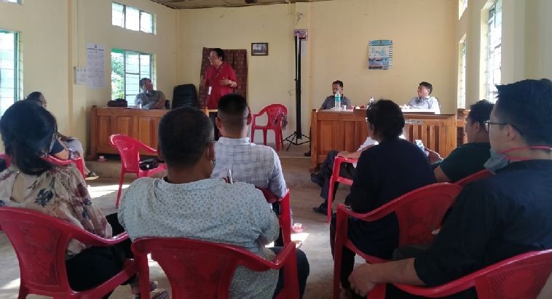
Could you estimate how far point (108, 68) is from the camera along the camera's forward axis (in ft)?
25.5

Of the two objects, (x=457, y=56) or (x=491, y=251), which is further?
(x=457, y=56)

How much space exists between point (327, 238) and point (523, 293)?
2531 mm

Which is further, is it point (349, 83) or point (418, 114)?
point (349, 83)

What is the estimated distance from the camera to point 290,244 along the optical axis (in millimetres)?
1704

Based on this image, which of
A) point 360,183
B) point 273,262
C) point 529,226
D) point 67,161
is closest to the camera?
point 529,226

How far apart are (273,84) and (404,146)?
730cm

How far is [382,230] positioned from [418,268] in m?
0.85

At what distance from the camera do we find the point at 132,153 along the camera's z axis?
186 inches

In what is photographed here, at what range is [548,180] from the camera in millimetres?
1251

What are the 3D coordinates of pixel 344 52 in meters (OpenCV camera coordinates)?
(1.25, -1.76, 9.06)

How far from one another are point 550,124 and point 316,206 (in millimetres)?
3639

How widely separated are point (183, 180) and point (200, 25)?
8.79 metres

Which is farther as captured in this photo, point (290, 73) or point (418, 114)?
point (290, 73)

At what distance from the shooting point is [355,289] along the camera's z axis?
5.07 ft

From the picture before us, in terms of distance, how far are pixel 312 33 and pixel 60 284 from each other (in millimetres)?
7974

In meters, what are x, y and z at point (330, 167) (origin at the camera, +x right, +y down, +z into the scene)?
(0.47, 0.15, 4.23)

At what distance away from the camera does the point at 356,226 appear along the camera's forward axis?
7.54 feet

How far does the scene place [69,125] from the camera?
22.5ft

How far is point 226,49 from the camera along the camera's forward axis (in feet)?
31.6

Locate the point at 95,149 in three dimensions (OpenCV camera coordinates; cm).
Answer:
(-257, 0, 712)

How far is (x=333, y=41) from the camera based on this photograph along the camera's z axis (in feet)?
29.8

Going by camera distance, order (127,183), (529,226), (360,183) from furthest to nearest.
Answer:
(127,183) → (360,183) → (529,226)
